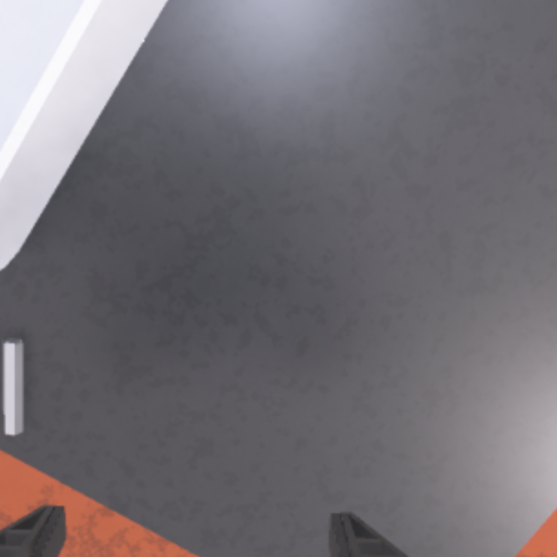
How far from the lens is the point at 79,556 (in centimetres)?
105.5

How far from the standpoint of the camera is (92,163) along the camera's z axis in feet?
0.688

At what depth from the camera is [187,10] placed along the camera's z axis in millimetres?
202

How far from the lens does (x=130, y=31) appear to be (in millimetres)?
184

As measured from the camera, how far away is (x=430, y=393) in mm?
226

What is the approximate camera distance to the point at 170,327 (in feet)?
0.723

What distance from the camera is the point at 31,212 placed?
20.1 centimetres

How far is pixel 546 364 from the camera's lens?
0.224 m
